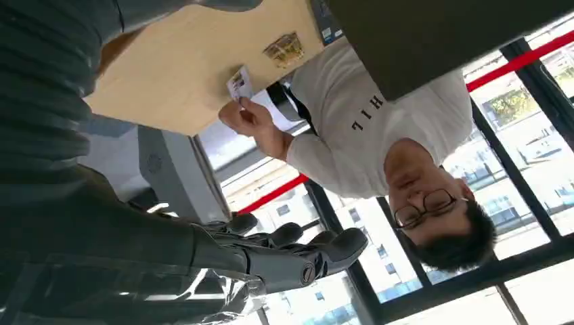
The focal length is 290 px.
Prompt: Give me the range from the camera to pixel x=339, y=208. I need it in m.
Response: Approx. 3.411 meters

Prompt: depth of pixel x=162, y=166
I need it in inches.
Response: Approx. 53.8 inches

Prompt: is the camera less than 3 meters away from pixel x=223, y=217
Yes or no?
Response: Yes

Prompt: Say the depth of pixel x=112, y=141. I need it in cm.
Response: Approx. 195.2 centimeters

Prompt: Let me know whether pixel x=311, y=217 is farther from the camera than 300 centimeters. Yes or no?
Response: Yes

